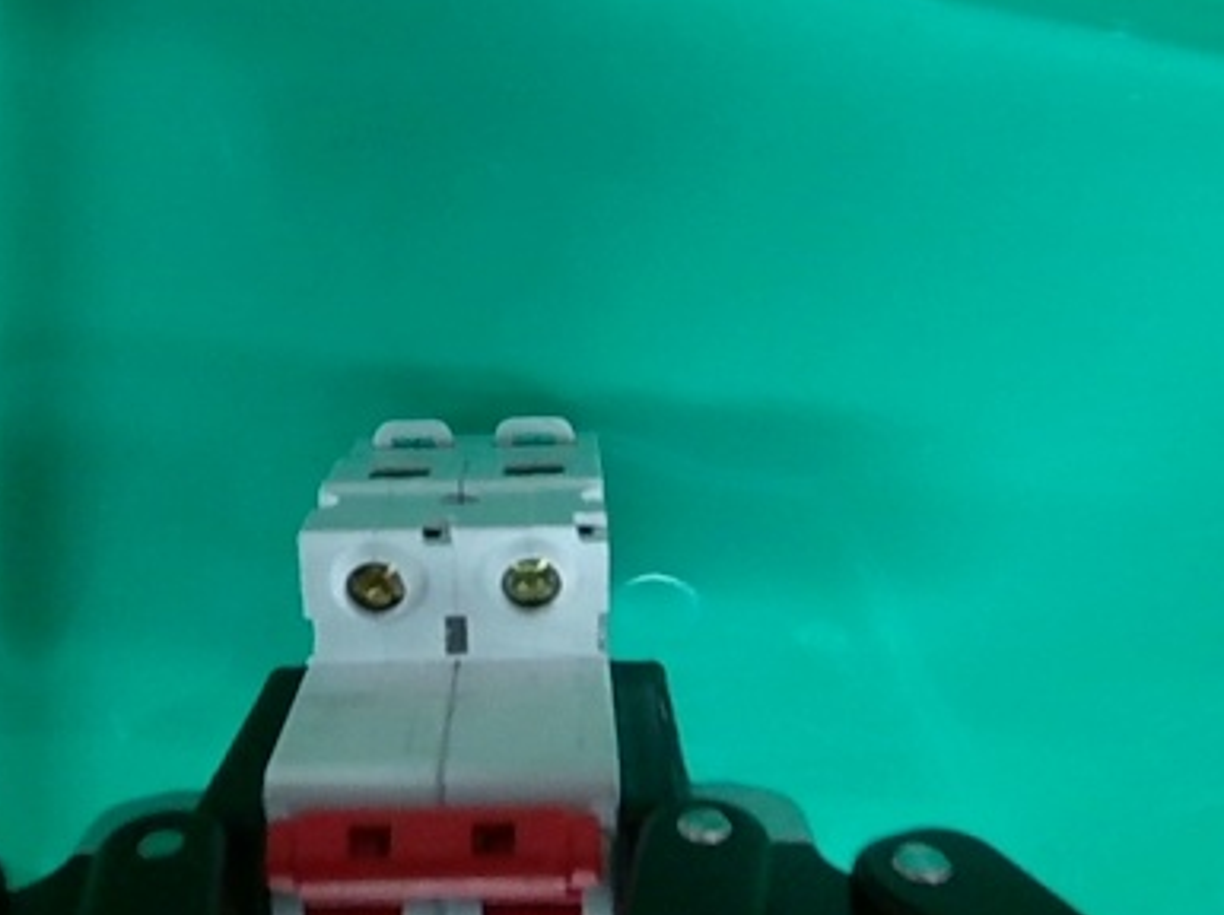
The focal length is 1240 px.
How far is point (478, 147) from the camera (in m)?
0.17
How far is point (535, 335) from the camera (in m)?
0.19
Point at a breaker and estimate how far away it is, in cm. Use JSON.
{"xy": [443, 783], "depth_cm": 12.7}
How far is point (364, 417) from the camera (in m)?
0.19
